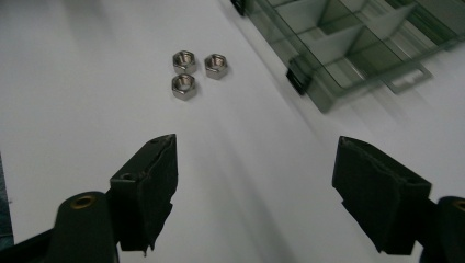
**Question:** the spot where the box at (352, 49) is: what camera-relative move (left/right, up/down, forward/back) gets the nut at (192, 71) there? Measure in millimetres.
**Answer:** Right 155 mm / up 22 mm / back 0 mm

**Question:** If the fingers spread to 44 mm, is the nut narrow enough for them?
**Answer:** Yes

